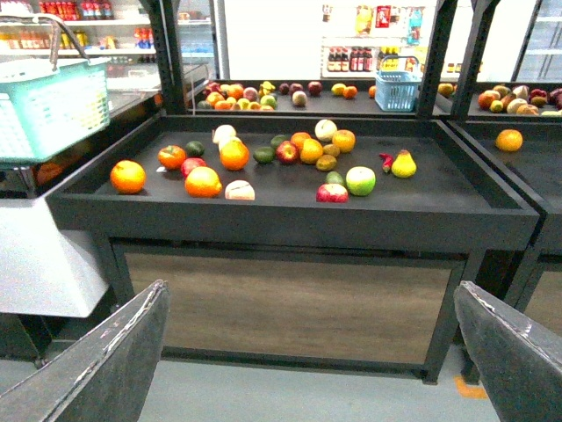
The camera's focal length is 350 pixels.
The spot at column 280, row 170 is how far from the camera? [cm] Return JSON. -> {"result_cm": 106.3}
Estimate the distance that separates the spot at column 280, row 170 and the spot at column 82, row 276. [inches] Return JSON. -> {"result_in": 24.6}
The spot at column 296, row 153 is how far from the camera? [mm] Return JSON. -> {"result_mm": 1084}
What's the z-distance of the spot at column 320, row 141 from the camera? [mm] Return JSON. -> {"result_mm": 1192}
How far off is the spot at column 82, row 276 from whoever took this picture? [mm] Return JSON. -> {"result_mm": 936}
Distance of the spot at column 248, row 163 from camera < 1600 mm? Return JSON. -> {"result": true}
